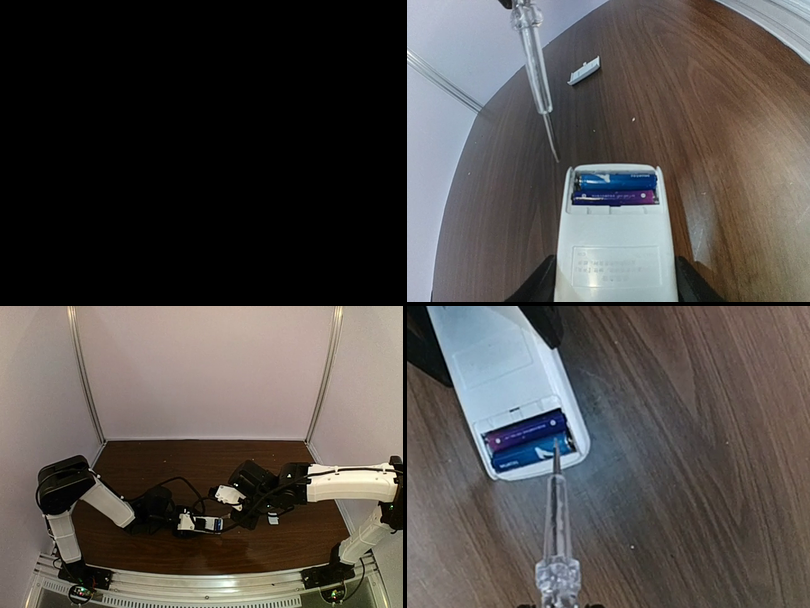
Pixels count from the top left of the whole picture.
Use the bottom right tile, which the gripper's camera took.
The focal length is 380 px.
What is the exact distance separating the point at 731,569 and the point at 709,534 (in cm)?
3.6

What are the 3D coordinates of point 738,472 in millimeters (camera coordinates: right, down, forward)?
(90, 12, 255)

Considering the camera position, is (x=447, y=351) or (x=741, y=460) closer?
(x=447, y=351)

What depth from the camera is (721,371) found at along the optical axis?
0.248m

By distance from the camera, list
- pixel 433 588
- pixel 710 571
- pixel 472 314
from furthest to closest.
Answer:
pixel 710 571
pixel 433 588
pixel 472 314

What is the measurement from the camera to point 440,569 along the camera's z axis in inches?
7.69

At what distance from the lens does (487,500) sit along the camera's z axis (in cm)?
20.2

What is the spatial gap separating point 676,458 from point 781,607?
16.5 centimetres

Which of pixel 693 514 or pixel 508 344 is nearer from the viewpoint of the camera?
pixel 508 344

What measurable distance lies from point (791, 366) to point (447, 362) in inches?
9.70

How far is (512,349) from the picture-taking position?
0.517 feet

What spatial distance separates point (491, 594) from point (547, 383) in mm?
128

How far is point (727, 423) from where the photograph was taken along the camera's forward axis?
0.251m

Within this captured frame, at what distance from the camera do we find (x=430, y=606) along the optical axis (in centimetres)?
19.4

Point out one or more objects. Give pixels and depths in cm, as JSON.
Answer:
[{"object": "screwdriver", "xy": [556, 522], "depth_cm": 11.0}]

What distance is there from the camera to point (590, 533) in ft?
0.730

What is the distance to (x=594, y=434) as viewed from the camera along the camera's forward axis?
0.221 m

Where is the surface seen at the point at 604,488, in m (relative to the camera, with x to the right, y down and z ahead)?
(-0.003, 0.018, 0.224)
